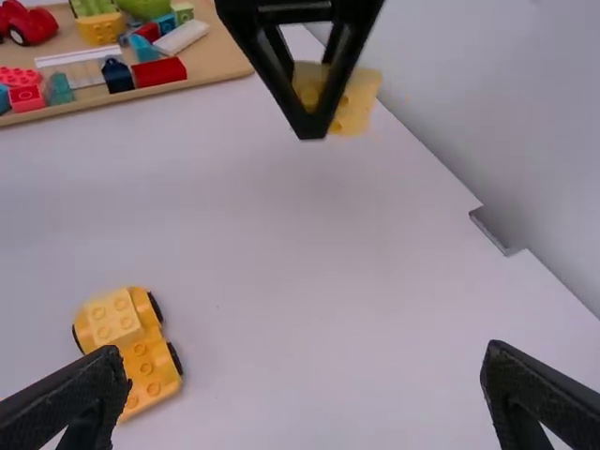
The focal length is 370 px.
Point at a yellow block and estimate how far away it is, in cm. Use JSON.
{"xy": [98, 30], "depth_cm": 51.5}
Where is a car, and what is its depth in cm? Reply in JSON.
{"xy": [30, 27], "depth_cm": 49.7}
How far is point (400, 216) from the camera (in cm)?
40.4
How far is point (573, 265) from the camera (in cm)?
38.0
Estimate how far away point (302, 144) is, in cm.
45.4
